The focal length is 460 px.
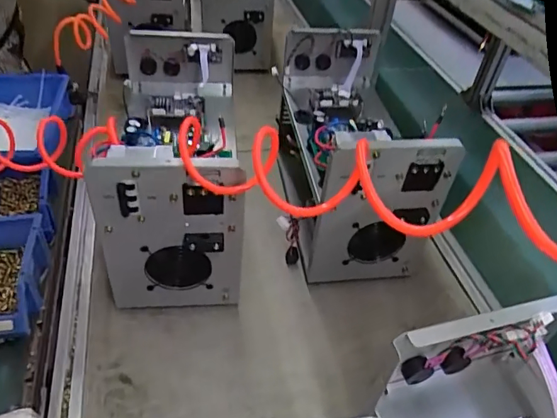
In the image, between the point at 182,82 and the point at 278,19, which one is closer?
the point at 182,82

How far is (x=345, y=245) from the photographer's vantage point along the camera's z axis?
2.278 ft

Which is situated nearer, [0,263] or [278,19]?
[0,263]

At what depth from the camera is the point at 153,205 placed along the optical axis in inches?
21.67

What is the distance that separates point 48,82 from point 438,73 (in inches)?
37.67

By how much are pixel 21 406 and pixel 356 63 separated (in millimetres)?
707

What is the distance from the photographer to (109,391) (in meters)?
0.60

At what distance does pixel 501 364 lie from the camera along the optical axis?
0.50m

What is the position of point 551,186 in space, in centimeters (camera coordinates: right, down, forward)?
(69.0, -5.7, 117.1)

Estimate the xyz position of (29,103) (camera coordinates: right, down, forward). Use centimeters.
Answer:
(-54.5, -23.1, 101.4)

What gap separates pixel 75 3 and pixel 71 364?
1.34 m

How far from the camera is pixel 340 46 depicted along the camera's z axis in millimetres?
841

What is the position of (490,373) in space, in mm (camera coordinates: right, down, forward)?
(230, 179, 502)

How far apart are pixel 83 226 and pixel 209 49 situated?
0.36 m

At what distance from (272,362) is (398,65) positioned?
0.87 meters

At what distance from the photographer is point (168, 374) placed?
63.7cm

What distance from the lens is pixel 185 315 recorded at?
0.70m

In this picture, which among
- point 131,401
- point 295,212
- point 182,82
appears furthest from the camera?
point 182,82

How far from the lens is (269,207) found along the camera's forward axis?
784 mm

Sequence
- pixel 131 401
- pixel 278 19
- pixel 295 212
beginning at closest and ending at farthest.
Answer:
1. pixel 295 212
2. pixel 131 401
3. pixel 278 19

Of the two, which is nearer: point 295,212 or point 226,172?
point 295,212

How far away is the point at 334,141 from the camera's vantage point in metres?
0.61

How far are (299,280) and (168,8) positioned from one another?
717 mm
